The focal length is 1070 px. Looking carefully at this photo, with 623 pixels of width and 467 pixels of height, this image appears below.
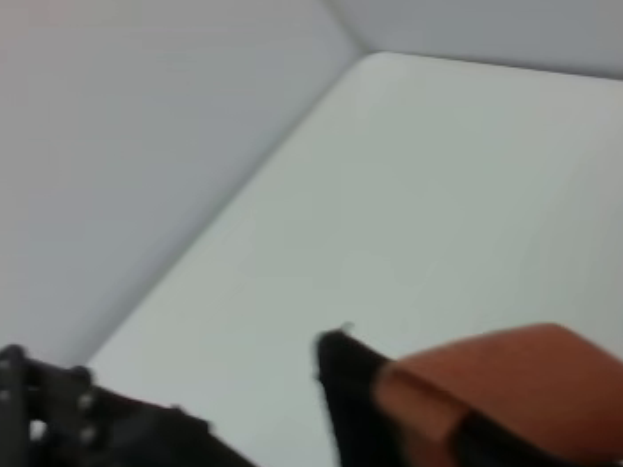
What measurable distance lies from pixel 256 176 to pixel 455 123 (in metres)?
0.172

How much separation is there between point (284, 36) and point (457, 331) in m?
0.343

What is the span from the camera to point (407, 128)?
70.0cm

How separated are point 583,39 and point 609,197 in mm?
107

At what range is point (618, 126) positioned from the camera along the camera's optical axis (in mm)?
570

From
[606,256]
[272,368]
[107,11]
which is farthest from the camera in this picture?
[107,11]

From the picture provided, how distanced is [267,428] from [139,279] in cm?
23.7

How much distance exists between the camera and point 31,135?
0.721 m

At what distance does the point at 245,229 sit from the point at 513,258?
9.51 inches

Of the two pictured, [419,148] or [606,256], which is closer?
[606,256]

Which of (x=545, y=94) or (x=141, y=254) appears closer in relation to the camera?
(x=545, y=94)

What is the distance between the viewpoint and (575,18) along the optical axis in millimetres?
585

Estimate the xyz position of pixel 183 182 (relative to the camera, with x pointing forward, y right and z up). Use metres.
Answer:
(0.787, -0.092, 0.037)

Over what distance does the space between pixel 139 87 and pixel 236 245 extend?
128 mm

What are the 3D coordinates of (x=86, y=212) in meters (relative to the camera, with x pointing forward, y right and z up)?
(0.752, -0.154, 0.014)

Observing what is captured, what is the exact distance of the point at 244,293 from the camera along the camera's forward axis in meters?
0.688

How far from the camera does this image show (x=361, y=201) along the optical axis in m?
0.675

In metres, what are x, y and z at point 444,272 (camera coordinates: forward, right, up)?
(0.577, 0.072, -0.021)

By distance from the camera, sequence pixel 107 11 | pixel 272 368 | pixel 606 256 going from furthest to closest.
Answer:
pixel 107 11 → pixel 272 368 → pixel 606 256

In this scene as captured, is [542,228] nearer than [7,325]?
Yes

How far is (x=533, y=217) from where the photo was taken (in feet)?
1.844

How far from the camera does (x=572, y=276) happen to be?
0.514 m

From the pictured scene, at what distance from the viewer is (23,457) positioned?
26.3 centimetres
